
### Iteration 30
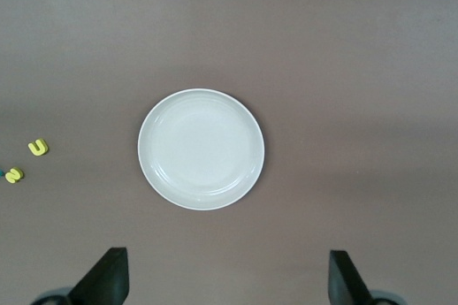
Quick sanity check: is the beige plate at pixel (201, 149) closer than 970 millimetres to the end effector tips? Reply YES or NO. YES

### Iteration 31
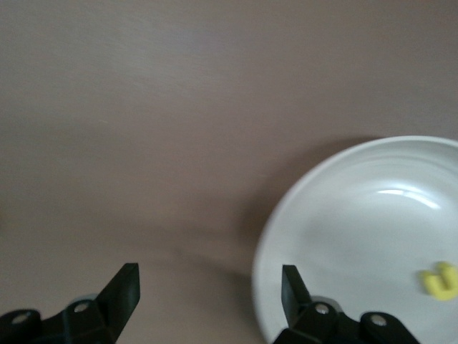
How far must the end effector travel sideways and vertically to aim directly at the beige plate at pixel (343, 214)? right: 94 millimetres, then up: 25 millimetres

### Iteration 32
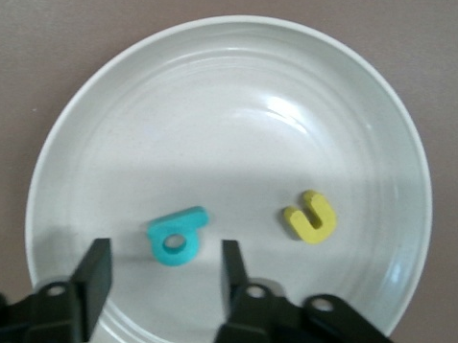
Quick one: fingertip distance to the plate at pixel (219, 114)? 76 millimetres

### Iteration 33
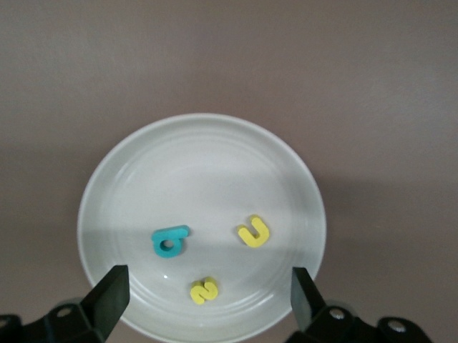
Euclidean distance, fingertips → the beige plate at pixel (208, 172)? 92 millimetres
